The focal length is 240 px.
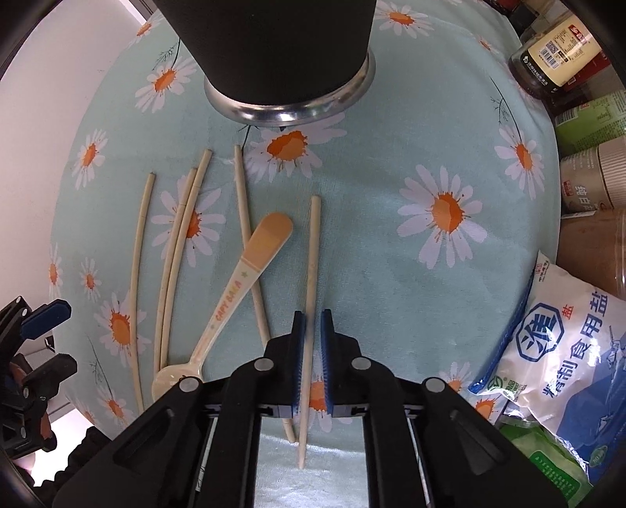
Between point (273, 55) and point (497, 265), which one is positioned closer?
point (273, 55)

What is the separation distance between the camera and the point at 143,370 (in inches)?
5.37

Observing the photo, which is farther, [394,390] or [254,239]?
[254,239]

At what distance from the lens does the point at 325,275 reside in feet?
0.41

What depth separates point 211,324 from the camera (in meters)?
0.12

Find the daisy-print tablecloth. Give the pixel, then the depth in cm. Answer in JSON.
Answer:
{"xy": [391, 274], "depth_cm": 12.5}

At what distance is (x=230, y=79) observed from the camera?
3.69 inches

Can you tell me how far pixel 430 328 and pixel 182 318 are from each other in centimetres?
15.1

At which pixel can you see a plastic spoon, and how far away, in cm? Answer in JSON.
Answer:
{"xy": [239, 281], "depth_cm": 11.9}

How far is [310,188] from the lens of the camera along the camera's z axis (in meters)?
0.12

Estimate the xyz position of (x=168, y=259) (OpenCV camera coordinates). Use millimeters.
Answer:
(-88, 0, 130)

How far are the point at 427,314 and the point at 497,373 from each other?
79mm

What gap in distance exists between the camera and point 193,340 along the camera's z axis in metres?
0.13

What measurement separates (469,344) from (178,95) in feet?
0.88

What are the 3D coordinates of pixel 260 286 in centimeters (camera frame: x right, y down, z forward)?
(-2.7, 1.5, 12.9)

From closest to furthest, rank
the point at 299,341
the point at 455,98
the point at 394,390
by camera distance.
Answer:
the point at 394,390 < the point at 299,341 < the point at 455,98

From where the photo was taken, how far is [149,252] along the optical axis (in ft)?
0.43

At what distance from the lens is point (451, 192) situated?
121 millimetres

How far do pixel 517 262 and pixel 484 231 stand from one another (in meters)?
0.04

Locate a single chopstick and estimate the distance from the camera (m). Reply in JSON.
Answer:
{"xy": [312, 254], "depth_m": 0.126}
